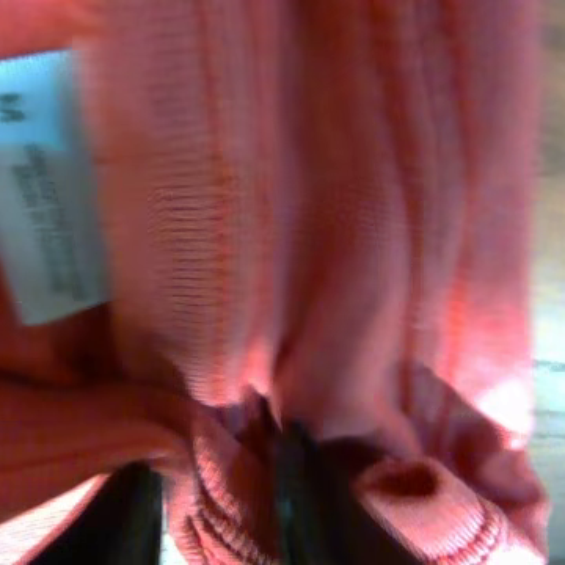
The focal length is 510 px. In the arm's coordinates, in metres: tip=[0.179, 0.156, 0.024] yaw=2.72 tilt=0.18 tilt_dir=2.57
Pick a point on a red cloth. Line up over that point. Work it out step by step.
Red cloth: at (311, 127)
Going straight down, the gripper lands at: (213, 450)
Gap right in the picture ~ 0.023 m
Gap up in the picture ~ 0.056 m
Picture right, in the arm's axes = (cos(yaw), sin(yaw)) = (cos(2.72), sin(2.72)) = (-0.912, 0.409)
Picture up, in the arm's axes = (-sin(yaw), cos(yaw)) = (-0.409, -0.912)
Move = gap right * picture right + gap up * picture up = 0.023 * (-0.912, 0.409) + 0.056 * (-0.409, -0.912) = (-0.044, -0.042) m
Goal = tip + move = (0.179, 0.156) + (-0.044, -0.042) = (0.135, 0.114) m
Length of the move = sqrt((-0.044)**2 + (-0.042)**2) = 0.061 m
Lined up before moving (within 0.02 m)? 0.061 >= 0.02, so no
